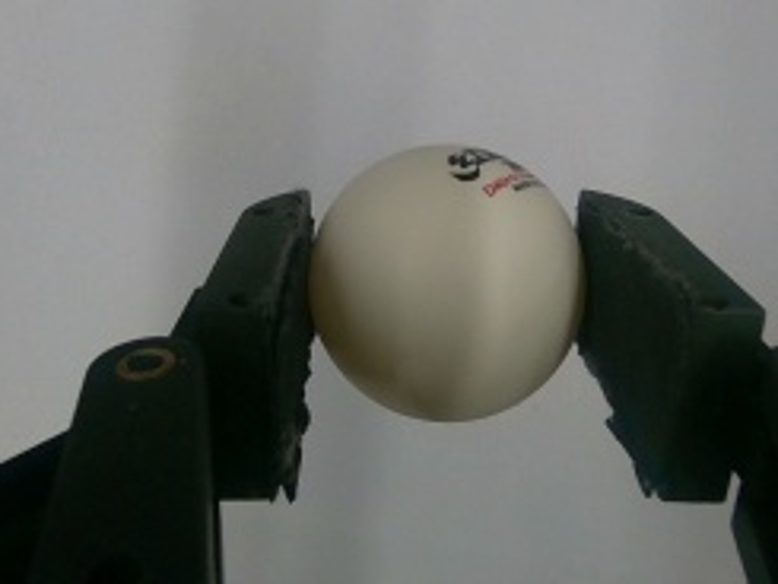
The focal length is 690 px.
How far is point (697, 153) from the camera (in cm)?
27.1
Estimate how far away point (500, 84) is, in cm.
29.2
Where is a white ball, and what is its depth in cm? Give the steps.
Pixel: (446, 284)
Edge pixels: (309, 284), (585, 284)
Size in the image = 585 - 309 = 276 px
Actual size ≈ 3.3 cm
Distance from the camera = focal length * actual size / size in the image = 690 * 3.3 / 276 = 8.2 cm
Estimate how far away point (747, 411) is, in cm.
6.3
